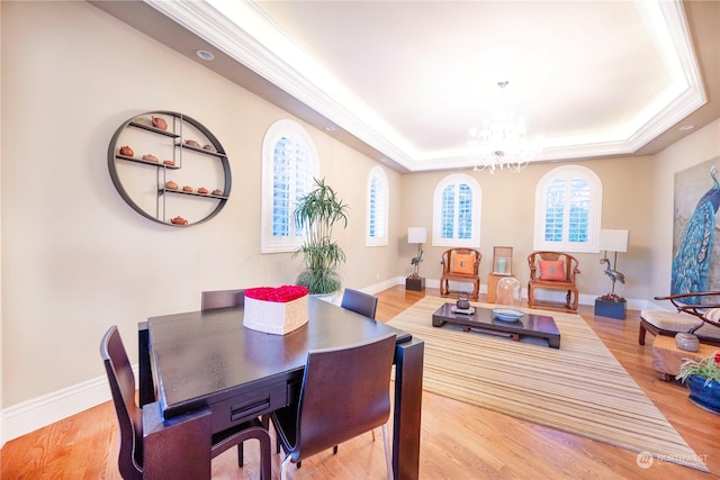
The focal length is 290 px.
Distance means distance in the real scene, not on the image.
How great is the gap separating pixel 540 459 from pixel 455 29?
10.6ft

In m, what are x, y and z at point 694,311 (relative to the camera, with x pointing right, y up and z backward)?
(2.98, -0.64, -2.57)

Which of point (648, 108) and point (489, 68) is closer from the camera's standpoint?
point (489, 68)

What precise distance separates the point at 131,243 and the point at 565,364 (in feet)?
13.0

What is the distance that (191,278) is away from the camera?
260 centimetres

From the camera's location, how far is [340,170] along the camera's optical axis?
15.3ft

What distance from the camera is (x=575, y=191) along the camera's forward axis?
5.44m

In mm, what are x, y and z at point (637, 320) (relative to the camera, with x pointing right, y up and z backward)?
(4084, -1193, -4242)

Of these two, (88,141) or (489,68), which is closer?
(88,141)

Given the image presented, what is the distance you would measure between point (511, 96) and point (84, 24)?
165 inches

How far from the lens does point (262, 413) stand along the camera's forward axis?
95cm

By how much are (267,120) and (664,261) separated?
6049 millimetres

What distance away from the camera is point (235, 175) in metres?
2.96

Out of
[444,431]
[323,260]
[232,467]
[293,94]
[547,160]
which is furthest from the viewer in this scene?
[547,160]

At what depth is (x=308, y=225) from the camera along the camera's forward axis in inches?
151

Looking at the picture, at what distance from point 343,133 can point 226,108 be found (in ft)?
5.65

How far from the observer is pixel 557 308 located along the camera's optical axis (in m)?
4.90

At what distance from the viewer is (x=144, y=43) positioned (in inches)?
87.8

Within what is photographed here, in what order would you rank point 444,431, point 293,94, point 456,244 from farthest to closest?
1. point 456,244
2. point 293,94
3. point 444,431

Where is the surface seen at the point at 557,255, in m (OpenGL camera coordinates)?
(3.62, -0.29, -5.28)

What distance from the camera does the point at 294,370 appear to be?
1025 millimetres

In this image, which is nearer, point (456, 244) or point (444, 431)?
point (444, 431)

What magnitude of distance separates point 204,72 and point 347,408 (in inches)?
118
